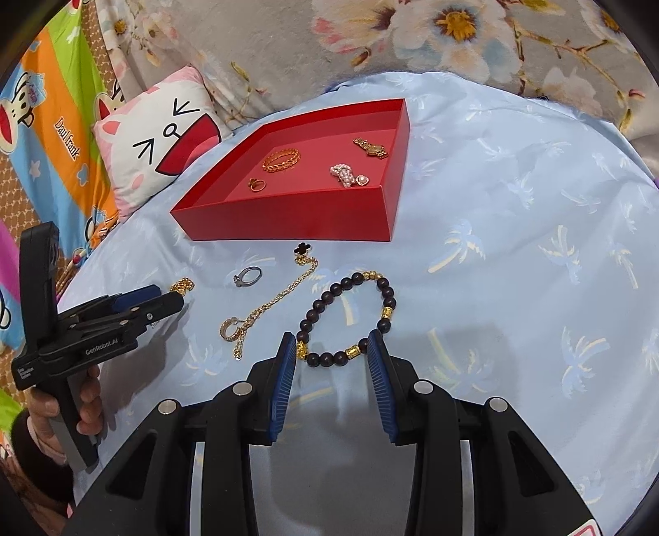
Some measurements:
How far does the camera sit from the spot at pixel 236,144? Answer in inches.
About 17.7in from the camera.

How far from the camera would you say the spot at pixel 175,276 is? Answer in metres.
About 0.246m from the camera.

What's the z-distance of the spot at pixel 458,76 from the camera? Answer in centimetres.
Somewhere near 29.2cm.

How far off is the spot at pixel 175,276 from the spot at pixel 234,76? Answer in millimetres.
Close to 540mm.

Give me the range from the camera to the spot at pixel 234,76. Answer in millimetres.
Close to 453mm.

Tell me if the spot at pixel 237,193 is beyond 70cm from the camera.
No

